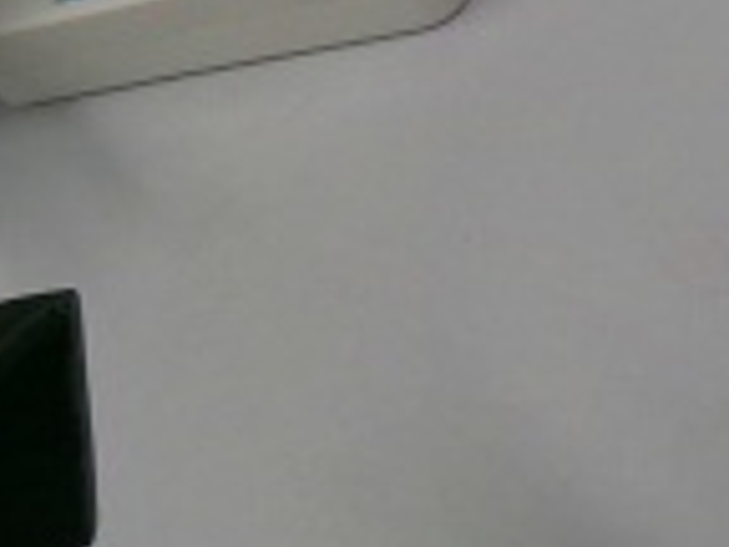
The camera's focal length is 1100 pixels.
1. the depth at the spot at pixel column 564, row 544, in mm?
183
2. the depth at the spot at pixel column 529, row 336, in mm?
214
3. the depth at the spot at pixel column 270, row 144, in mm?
295
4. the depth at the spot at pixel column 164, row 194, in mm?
302
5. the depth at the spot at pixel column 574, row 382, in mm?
202
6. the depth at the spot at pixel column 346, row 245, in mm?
256
